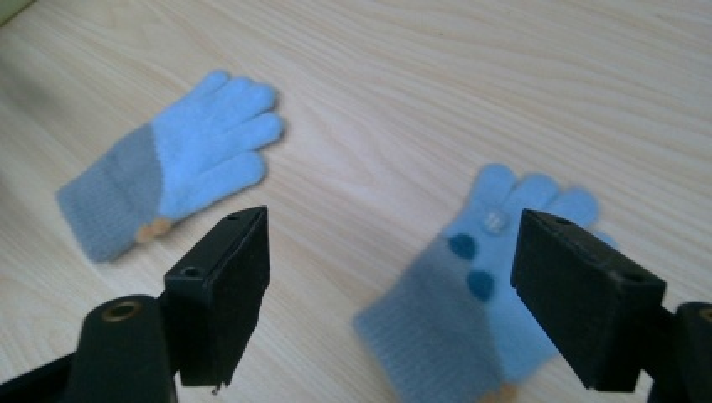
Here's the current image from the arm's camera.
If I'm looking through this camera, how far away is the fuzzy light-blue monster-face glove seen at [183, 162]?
Approximately 212 mm
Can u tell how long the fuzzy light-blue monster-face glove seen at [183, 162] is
Approximately 134 mm
